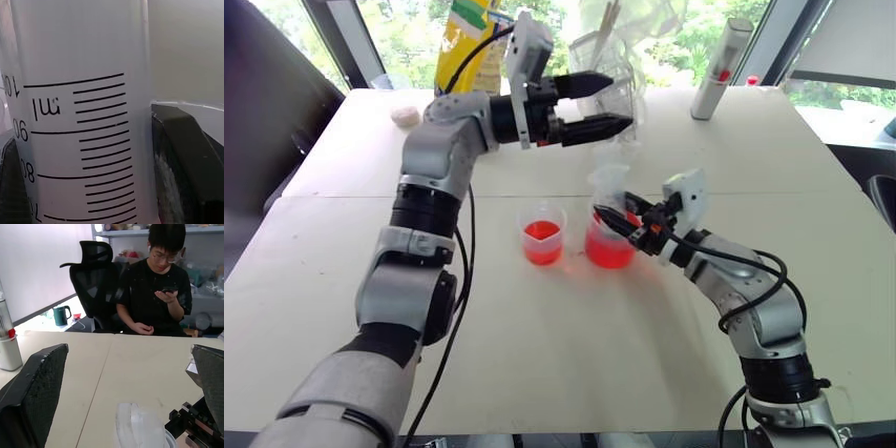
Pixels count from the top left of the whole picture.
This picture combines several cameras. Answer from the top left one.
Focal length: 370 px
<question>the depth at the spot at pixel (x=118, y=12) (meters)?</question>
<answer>0.077 m</answer>
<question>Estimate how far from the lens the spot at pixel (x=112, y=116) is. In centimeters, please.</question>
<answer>7.8 cm</answer>
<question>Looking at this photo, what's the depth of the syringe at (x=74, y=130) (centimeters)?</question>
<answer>7.6 cm</answer>
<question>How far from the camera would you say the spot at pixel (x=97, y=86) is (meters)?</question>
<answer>0.076 m</answer>
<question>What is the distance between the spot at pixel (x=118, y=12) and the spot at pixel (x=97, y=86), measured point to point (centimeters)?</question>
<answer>1.6 cm</answer>
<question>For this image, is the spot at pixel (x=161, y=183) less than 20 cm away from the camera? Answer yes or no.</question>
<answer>yes</answer>
